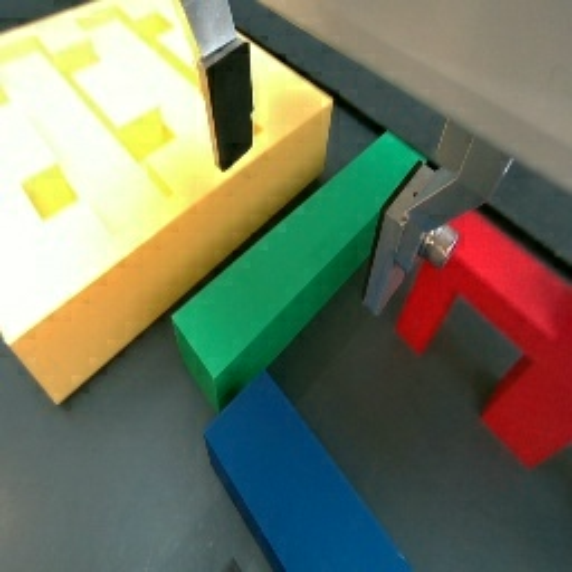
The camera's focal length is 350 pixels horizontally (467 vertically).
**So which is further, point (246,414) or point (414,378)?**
Point (414,378)

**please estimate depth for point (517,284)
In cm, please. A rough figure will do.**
17cm

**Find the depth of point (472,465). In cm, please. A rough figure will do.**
19cm

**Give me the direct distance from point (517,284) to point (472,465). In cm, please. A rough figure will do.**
8cm

